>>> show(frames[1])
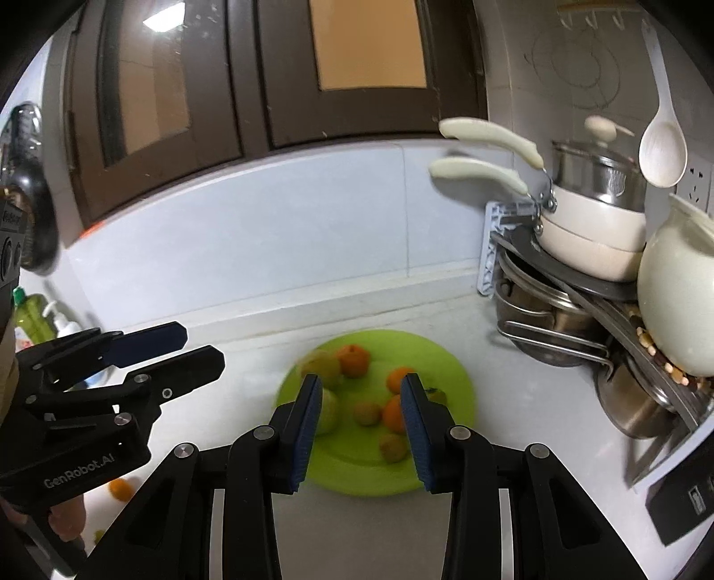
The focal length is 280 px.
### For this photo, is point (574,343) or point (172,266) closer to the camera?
Point (574,343).

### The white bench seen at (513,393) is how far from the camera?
28.6 cm.

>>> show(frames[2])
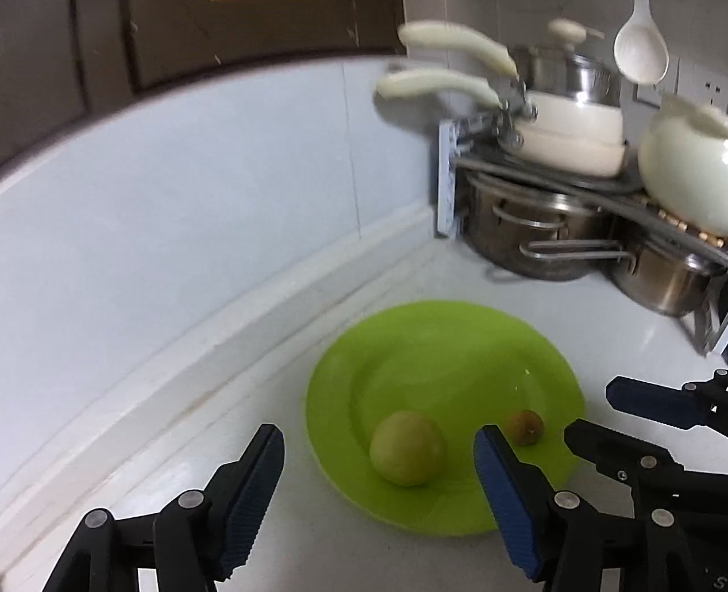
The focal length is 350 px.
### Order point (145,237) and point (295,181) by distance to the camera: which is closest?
Point (145,237).

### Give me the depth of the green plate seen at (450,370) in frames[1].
30.8 cm.

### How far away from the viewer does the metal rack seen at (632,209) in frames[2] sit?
27.6 cm.

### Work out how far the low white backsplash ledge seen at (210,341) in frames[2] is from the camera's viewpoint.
28.9 cm.

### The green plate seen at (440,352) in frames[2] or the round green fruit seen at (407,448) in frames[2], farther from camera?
The green plate.

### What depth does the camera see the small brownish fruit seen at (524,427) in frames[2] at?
21.6 cm.

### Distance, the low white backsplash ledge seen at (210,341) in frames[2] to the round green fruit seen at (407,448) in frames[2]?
19.3 cm.

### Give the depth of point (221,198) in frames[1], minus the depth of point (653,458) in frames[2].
22.0 cm.

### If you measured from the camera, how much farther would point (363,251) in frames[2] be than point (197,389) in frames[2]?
10.6 cm.

